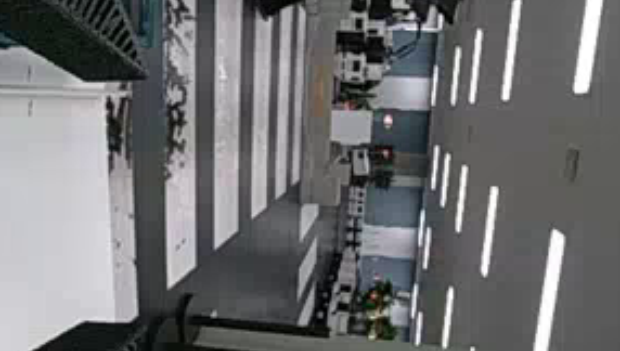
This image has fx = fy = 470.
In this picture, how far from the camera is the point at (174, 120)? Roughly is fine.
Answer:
258 cm
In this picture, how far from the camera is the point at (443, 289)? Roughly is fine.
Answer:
926 cm
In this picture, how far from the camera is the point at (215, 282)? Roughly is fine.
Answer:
341 cm
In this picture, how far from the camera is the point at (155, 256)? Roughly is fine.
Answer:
244 cm
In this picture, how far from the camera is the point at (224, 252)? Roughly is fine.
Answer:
355 cm
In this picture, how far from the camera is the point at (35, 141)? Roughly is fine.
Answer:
52 cm
